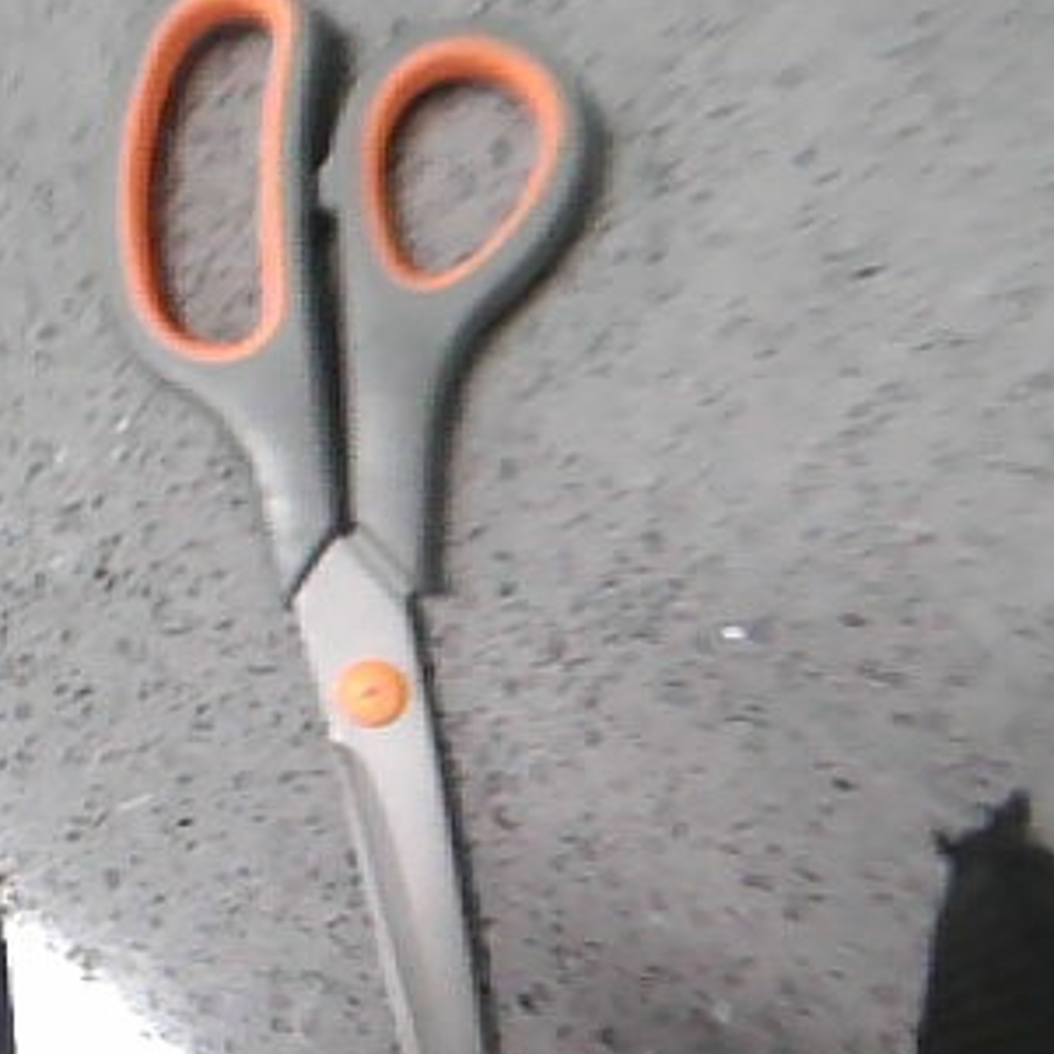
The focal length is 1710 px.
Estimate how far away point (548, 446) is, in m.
0.266
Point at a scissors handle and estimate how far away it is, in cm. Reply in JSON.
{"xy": [414, 327], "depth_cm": 26.0}
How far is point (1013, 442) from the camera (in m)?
0.265
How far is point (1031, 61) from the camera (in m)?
0.283
